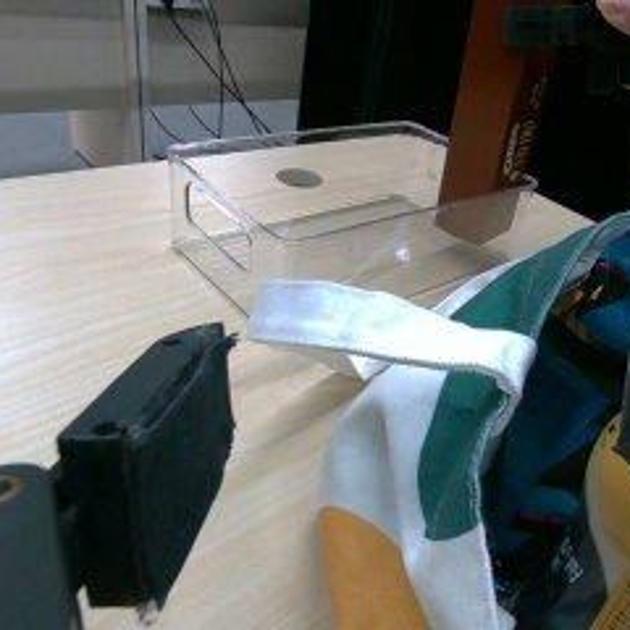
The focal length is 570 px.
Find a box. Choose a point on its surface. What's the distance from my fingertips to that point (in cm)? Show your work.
Where the fingertips would meet: pixel (435, 347), depth ≈ 11.2 cm
Box: pixel (303, 203), depth ≈ 52.4 cm
Ahead = object depth − fingertip depth = 52.4 − 11.2 = 41.2 cm
Right of the fingertips ≈ -8.2 cm
Down from the fingertips ≈ -10.8 cm
Distance = √(ahead² + right² + down²) = √(41.2² + (-8.2)² + (-10.8)²) = 43.4 cm
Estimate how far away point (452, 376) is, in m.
0.206
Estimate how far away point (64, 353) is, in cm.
31.9
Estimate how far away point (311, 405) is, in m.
0.320
